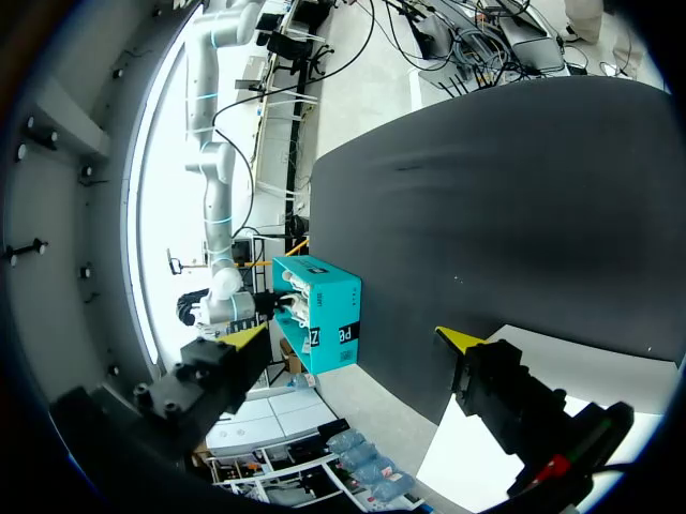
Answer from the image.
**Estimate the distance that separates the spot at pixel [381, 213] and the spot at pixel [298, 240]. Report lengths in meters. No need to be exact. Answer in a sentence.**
distance from the spot at pixel [381, 213] to the spot at pixel [298, 240] is roughly 2.6 m

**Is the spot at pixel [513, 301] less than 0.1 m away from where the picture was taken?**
no

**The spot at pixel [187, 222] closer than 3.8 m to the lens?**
yes

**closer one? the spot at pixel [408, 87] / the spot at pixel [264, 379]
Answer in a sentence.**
Of the spot at pixel [408, 87] and the spot at pixel [264, 379], the one in front from the camera's view is the spot at pixel [408, 87].

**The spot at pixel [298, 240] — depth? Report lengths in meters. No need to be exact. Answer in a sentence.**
Seen from the camera, the spot at pixel [298, 240] lies at a depth of 3.0 m.

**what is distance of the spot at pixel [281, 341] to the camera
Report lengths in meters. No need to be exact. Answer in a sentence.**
Judging by eye, the spot at pixel [281, 341] is 3.5 m from the camera.

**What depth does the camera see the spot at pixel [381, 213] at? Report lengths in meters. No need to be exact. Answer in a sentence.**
From the viewpoint of this photo, the spot at pixel [381, 213] is 0.5 m away.

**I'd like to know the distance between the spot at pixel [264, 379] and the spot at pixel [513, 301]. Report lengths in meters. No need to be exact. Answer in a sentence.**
In the real scene, the spot at pixel [264, 379] and the spot at pixel [513, 301] are separated by 3.7 m, point to point.

